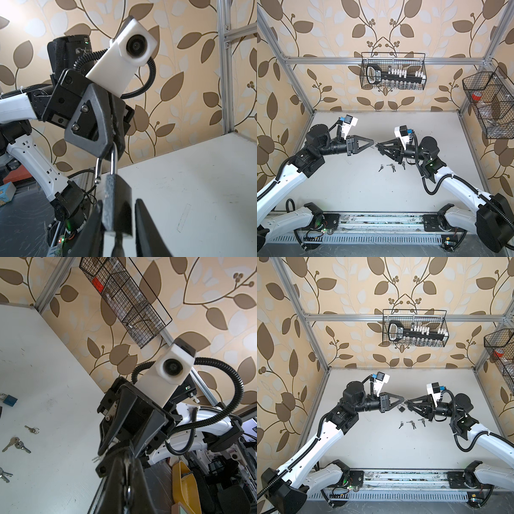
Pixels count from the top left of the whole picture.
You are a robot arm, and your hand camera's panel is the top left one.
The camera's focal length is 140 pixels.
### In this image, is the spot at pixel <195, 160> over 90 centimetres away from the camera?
No

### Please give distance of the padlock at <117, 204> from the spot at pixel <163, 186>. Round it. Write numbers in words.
Fifty-two centimetres

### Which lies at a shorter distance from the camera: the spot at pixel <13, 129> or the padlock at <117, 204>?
The padlock at <117, 204>

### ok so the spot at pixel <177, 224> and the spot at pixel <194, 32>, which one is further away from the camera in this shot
The spot at pixel <194, 32>

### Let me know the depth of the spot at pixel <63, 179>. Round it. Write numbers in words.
Forty-four centimetres

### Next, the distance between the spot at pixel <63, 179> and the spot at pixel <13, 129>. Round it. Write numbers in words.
Nineteen centimetres

